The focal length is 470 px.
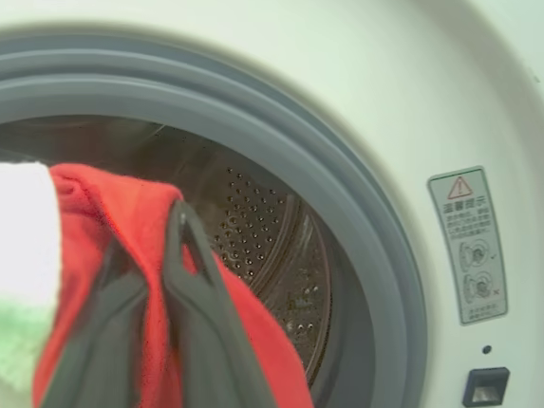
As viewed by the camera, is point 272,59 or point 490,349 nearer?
point 272,59

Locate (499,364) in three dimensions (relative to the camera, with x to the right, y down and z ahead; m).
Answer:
(0.094, 0.067, 0.232)

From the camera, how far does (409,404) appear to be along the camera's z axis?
0.226 metres

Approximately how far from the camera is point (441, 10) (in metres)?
0.157

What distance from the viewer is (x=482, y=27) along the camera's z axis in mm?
162

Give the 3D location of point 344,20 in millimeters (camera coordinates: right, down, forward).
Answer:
(23, -58, 150)

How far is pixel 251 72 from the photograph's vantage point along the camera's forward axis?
0.503ft

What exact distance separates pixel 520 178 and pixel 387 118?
0.194 feet

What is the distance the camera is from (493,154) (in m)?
0.187

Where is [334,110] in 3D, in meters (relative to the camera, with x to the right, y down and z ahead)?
(0.021, -0.032, 0.164)

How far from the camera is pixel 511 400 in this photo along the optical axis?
0.793 ft

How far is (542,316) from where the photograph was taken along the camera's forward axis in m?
0.226

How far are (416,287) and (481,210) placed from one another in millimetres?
38

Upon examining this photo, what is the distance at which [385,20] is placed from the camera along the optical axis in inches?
6.04

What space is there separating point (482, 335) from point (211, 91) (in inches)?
6.09

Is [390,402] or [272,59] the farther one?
[390,402]

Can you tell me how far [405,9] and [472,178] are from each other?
69 mm

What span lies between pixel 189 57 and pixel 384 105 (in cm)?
6.9

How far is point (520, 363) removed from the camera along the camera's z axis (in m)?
0.234

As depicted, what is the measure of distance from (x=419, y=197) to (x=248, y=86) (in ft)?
0.252
